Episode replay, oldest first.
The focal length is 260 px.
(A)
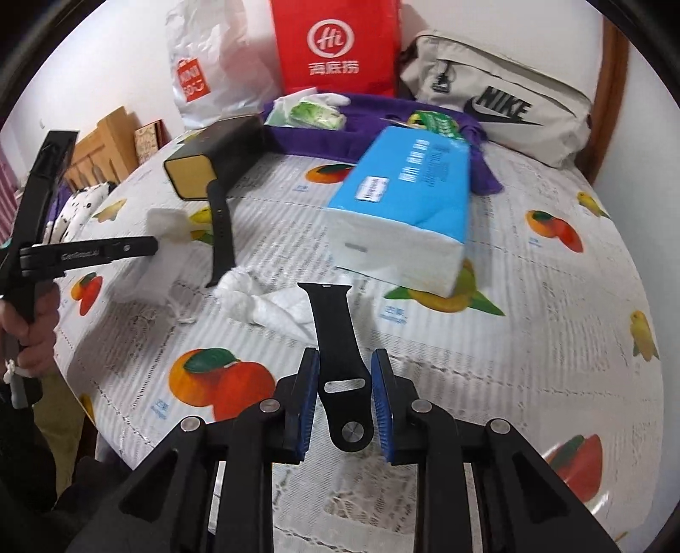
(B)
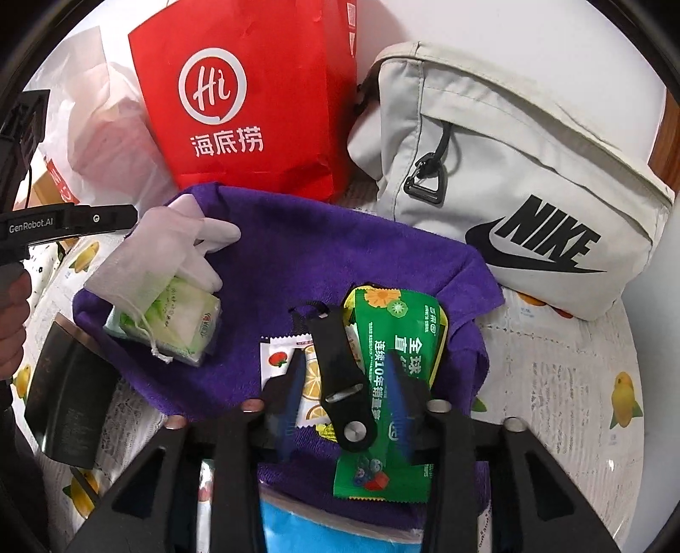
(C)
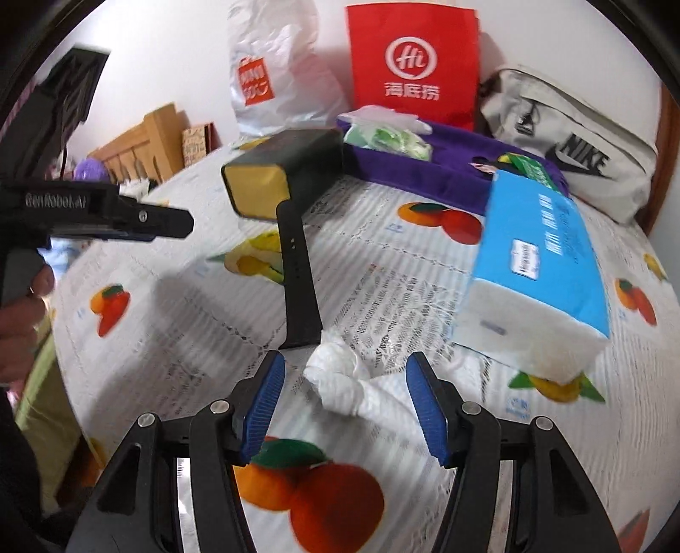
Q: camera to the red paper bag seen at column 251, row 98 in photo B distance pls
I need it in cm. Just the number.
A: 17.8
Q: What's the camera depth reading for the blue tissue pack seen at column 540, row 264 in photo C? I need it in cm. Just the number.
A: 10.7
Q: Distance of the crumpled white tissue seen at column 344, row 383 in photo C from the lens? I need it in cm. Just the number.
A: 11.8
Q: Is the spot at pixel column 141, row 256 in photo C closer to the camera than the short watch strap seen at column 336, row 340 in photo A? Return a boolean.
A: false
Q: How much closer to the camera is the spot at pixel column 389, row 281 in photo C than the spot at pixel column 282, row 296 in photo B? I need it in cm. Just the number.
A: 2.8
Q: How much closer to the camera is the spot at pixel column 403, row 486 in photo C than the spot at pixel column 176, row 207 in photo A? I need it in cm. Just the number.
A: 17.0
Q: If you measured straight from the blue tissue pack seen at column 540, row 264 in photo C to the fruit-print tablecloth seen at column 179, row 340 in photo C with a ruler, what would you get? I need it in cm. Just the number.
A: 22.8
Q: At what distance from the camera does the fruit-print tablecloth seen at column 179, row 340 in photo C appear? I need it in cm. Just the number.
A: 15.5
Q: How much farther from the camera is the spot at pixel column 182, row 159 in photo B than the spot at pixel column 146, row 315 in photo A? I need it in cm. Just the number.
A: 7.0
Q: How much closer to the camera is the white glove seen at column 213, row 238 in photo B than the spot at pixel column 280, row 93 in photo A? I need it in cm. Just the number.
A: 23.5
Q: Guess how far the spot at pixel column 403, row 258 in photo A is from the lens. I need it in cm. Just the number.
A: 16.2
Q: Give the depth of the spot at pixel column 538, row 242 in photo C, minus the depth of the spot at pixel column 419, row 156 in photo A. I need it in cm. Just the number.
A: -6.4
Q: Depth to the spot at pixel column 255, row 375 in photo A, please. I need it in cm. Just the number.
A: 14.9
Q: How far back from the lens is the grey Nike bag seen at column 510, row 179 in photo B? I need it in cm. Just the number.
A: 14.7
